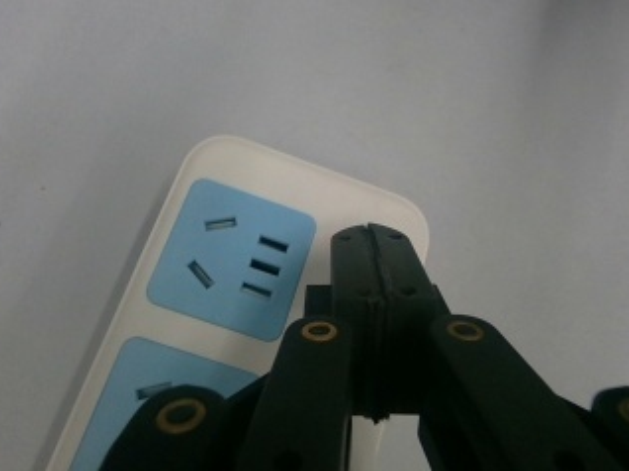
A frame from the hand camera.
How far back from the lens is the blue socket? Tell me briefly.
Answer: I'd estimate 10.9 cm.
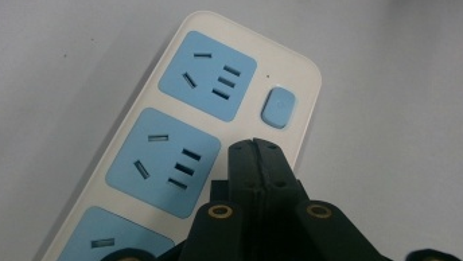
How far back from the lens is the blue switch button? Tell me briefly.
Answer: I'd estimate 12.7 cm.
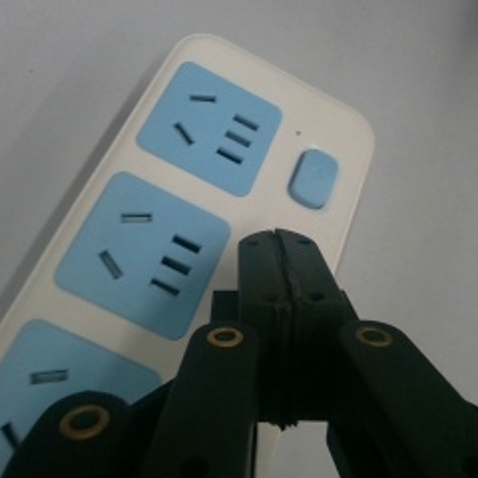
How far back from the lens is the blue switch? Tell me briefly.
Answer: I'd estimate 12.7 cm.
